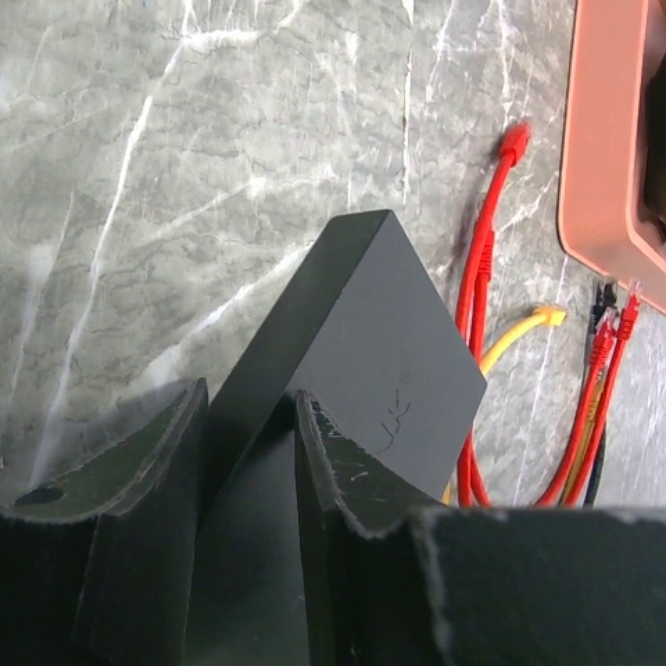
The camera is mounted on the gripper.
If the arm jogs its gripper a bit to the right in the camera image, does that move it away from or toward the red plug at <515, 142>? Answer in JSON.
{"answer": "toward"}

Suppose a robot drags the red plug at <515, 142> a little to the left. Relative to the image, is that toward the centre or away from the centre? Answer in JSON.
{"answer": "toward the centre"}

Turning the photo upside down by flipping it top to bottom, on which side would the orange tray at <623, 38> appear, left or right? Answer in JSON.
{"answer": "right"}

